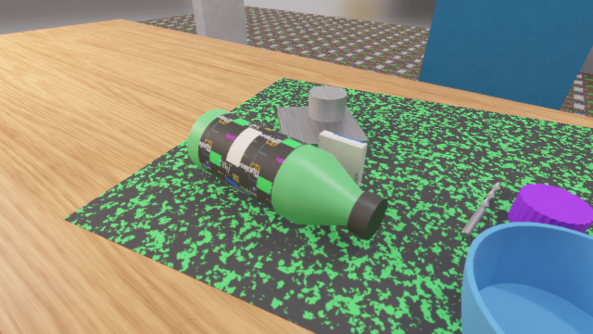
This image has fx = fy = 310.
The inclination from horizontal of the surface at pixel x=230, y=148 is 49 degrees.
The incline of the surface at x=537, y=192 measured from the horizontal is 0 degrees.
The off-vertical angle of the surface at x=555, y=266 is 14 degrees.
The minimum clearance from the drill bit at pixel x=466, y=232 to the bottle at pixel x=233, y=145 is 0.063m.
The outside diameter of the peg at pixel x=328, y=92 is 0.043m.
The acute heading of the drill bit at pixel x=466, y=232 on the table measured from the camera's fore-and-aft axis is 43 degrees.
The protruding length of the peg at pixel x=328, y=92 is 0.027m.
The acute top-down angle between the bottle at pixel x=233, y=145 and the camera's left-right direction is 39 degrees.
